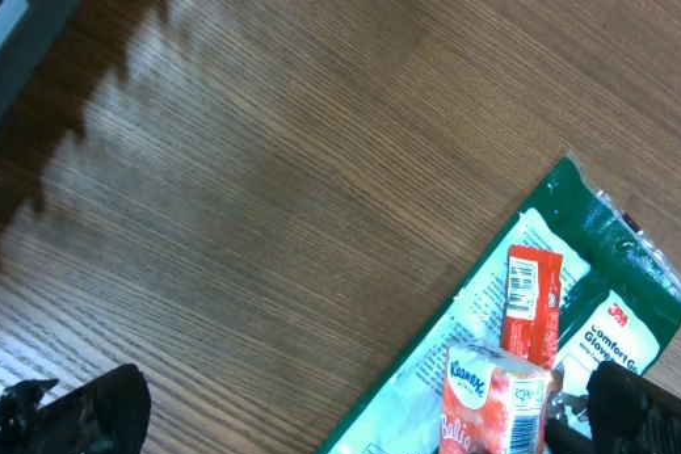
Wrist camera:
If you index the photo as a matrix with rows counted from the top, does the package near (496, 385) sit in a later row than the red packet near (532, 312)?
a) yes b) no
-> a
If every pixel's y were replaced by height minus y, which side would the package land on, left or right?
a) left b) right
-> b
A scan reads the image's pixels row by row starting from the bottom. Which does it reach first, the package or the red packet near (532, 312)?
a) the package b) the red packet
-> a
